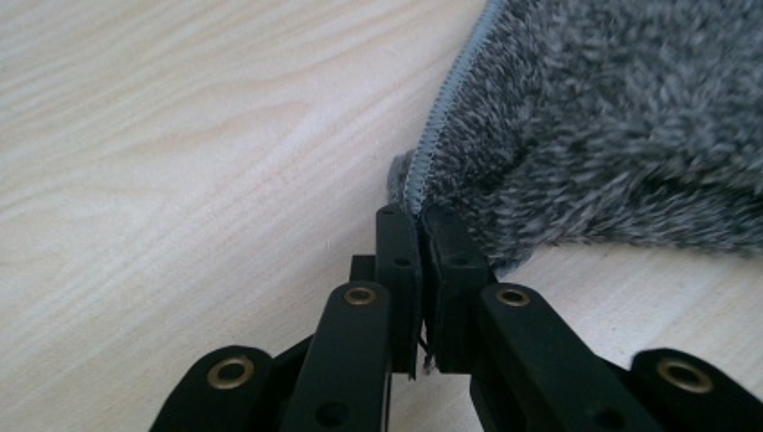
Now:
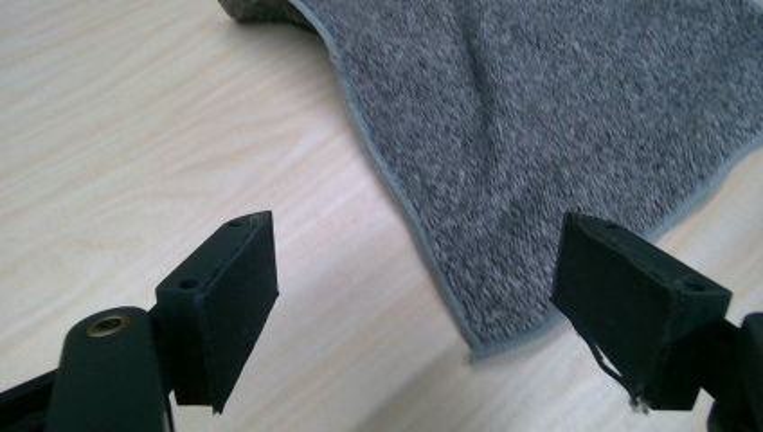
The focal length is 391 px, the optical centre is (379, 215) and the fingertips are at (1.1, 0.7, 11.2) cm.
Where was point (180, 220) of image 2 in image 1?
[124, 231]
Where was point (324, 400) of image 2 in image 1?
out of view
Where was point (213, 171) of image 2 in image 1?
[175, 157]
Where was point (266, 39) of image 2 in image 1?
out of view
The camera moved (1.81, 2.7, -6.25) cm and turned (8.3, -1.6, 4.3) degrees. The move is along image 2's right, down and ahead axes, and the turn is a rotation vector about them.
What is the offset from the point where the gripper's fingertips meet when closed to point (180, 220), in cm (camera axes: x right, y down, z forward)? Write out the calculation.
In image 1: (124, 231)
Lens distortion: small
Without the rotation = (124, 231) rotated by (-8.3, 1.6, -4.3) degrees = (138, 307)
Shift in y = 307 - 220 = 87 px
Pixels from centre = 307 - 215 = 92 px
Depth = (focal length * move down - pixels from centre * move ahead) / shift = (391 * 2.7 - 92 * (-6.25)) / 87 = (1055.7 - (-575)) / 87 = 1630.7 / 87 = 18.7 cm
Right of the camera = (x - centre x) * depth / focal length = (180 - 379) * 18.7 / 391 = -9.5 cm
Down from the camera = (y - centre y) * depth / focal length = (220 - 215) * 18.7 / 391 = 0.2 cm
Offset = (right, down, depth) - fingertips = (-9.5, 0.2, 18.7) - (1.1, 0.7, 11.2) = (-10.6, -0.5, 7.5) cm
Between the fingers? no
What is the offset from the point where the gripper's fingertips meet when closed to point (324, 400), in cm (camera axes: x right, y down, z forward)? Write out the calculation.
In image 1: out of view, so can't triangulate
Estimated depth ≈ 15.0 cm
Right of the camera = (x - centre x) * depth / focal length = (324 - 379) * 15.0 / 391 = -2.1 cm
Down from the camera = (y - centre y) * depth / focal length = (400 - 215) * 15.0 / 391 = 7.1 cm
Offset = (right, down, depth) - fingertips = (-2.1, 7.1, 15.0) - (1.1, 0.7, 11.2) = (-3.2, 6.4, 3.8) cm
Between the fingers? no
